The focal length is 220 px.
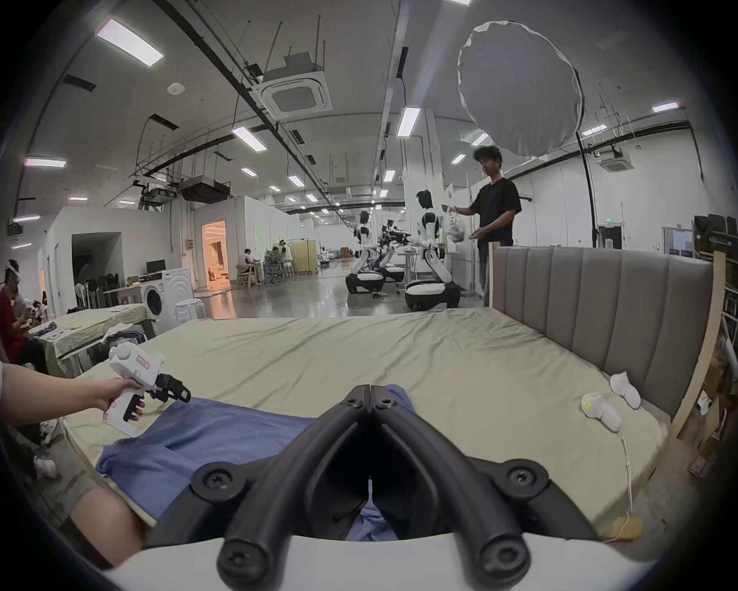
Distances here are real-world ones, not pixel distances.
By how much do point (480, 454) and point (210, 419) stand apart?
22.13 inches

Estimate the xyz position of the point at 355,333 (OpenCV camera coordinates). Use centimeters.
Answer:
(-6.0, 16.2, 94.0)

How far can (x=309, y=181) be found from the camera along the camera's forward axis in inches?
305.56

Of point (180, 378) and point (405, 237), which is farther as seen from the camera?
point (405, 237)

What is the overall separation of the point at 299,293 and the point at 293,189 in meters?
5.20

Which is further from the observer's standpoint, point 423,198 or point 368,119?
point 368,119

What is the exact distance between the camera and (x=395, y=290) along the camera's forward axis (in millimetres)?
4447

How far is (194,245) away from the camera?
6.49m

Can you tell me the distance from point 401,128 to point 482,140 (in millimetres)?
4839

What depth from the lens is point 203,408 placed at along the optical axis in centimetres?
40.1

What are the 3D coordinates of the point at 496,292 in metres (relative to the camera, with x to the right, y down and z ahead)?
(0.703, -0.017, 1.088)

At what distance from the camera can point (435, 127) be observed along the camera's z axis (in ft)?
17.86

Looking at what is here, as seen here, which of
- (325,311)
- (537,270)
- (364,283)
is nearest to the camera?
(537,270)

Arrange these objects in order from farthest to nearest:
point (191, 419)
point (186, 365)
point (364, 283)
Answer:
point (364, 283) → point (186, 365) → point (191, 419)

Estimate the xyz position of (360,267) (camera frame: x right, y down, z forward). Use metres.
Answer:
(-0.174, -0.544, 4.272)

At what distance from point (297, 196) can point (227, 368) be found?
341.10 inches

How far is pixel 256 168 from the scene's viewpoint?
711.0 centimetres

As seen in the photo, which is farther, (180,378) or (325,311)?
(325,311)

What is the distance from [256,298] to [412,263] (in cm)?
365.0

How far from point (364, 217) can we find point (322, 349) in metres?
3.85

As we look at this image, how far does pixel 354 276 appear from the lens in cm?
419.4

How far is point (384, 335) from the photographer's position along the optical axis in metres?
0.89

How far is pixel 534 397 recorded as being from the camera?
1.287 ft
